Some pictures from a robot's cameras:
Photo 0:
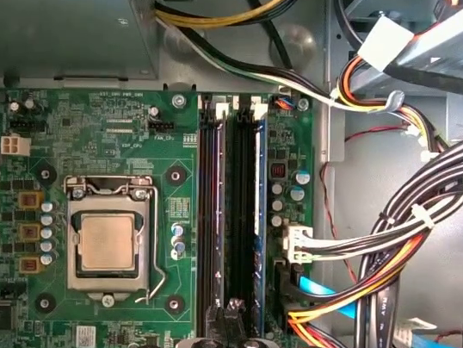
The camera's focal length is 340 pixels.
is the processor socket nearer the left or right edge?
left
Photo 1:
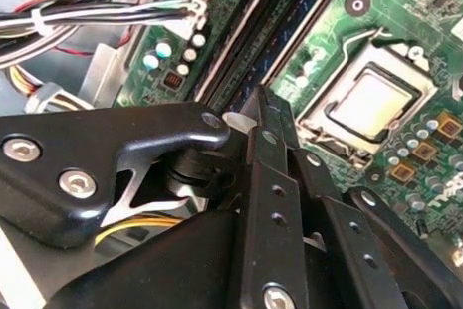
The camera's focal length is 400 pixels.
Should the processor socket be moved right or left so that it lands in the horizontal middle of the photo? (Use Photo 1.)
left
